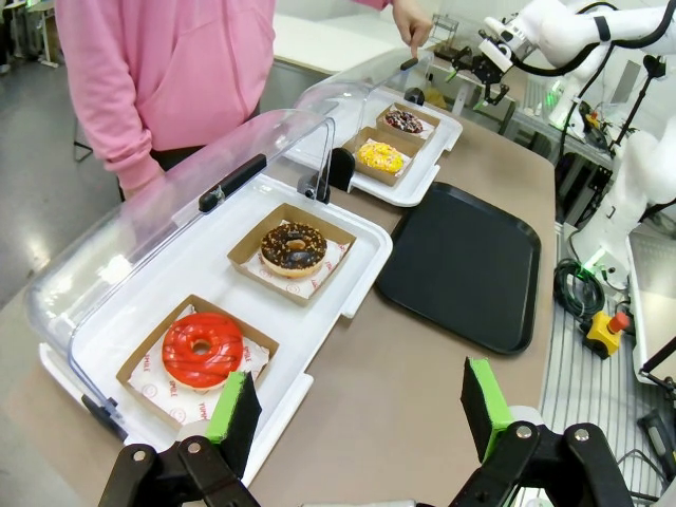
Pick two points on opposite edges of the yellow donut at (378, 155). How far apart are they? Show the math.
Real size ≈ 9.1 cm
Opposite edges: (359, 149), (402, 163)
Apparent size = √((402 - 359)² + (163 - 149)²) = 45 px
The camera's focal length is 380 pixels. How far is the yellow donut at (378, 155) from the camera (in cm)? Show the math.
Distance = focal length · real size / apparent size = 380 · 9.1 / 45 = 76.8 cm
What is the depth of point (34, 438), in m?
0.307
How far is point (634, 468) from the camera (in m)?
0.507
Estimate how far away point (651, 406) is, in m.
0.626
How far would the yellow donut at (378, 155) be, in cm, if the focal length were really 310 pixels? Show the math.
Distance = focal length · real size / apparent size = 310 · 9.1 / 45 = 62.7 cm
